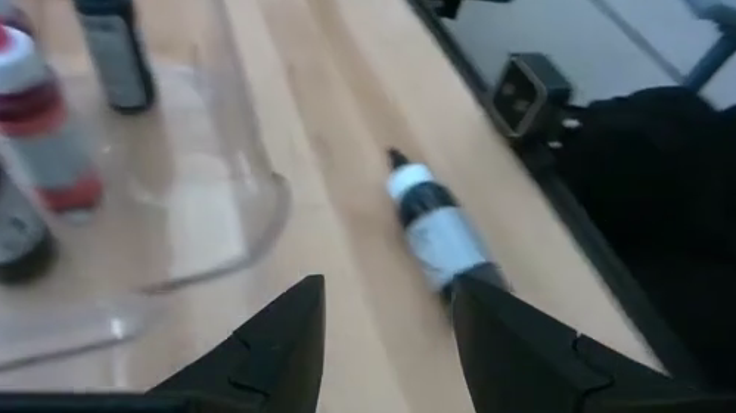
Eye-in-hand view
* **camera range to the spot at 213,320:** 23.8 centimetres.
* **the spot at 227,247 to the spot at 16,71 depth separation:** 7.0 centimetres.
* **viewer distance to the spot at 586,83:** 184.2 centimetres.
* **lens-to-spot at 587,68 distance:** 189.8 centimetres.
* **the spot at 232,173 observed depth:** 29.9 centimetres.
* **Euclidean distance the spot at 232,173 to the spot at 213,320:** 9.9 centimetres.
